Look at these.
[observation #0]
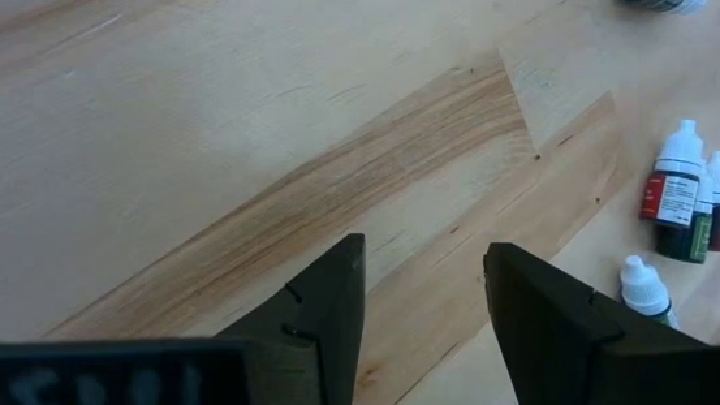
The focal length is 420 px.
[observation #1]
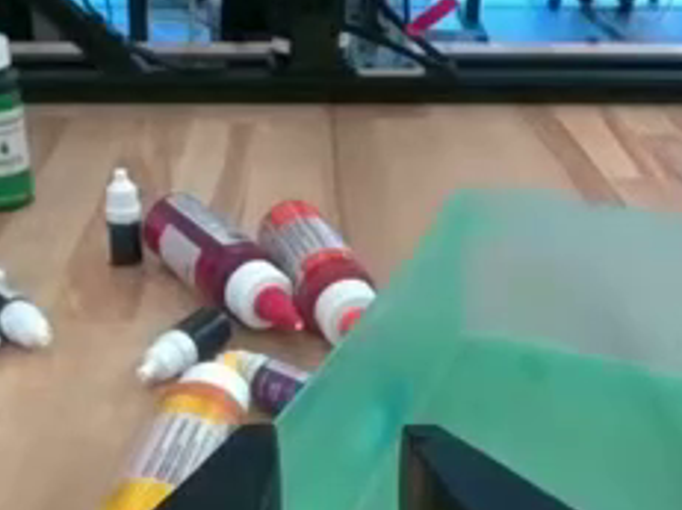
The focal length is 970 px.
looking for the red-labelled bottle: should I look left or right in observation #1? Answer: left
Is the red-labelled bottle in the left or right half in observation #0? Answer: right
